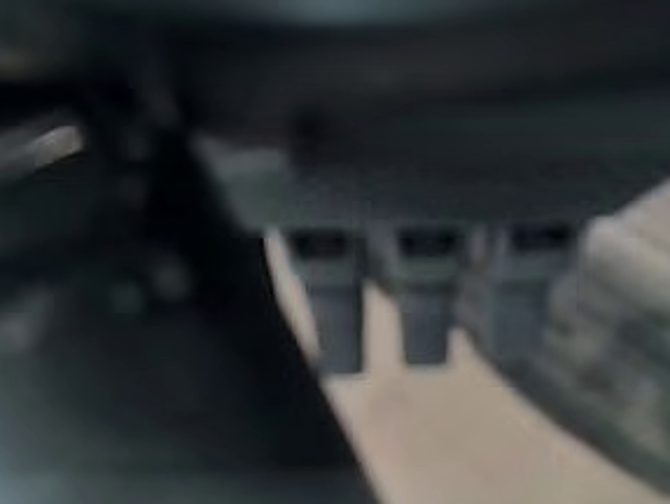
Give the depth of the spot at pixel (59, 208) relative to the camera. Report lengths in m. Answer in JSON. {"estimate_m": 0.057}
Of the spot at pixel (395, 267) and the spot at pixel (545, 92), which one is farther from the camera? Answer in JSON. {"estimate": "spot at pixel (395, 267)"}
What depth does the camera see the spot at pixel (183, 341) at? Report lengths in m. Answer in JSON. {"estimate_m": 0.060}
